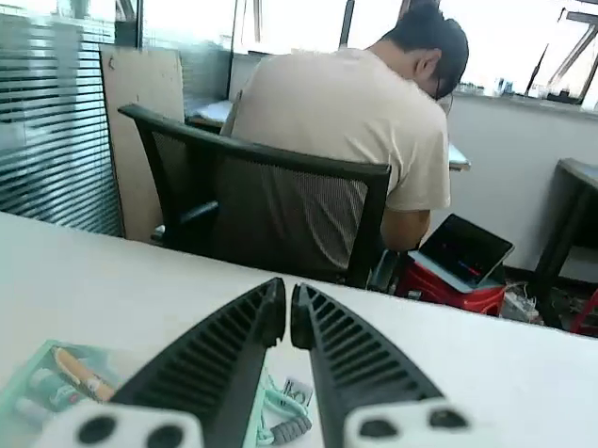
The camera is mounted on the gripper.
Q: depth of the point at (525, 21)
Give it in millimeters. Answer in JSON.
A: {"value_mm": 2002}
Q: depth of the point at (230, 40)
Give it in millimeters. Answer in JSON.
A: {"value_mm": 1934}
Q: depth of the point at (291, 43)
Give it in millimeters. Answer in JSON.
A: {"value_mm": 2192}
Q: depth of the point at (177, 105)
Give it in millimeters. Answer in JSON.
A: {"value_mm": 1497}
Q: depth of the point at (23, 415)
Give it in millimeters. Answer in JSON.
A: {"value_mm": 346}
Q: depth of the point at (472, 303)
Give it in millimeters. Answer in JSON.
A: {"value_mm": 1383}
